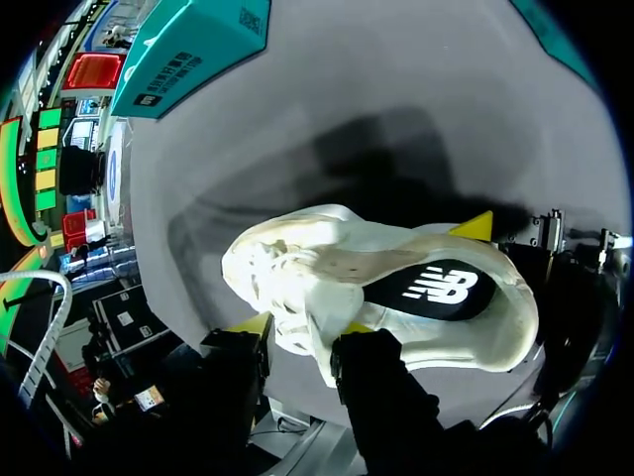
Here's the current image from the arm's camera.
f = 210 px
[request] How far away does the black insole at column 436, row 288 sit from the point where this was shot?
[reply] approximately 13.6 cm
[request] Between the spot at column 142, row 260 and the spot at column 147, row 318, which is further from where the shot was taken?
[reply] the spot at column 147, row 318
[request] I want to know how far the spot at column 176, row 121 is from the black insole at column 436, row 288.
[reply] approximately 49.6 cm
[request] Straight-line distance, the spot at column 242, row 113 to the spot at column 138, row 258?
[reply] approximately 66.7 cm
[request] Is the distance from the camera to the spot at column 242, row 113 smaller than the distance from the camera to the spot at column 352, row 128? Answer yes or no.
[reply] no
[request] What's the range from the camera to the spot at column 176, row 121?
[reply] approximately 31.9 cm
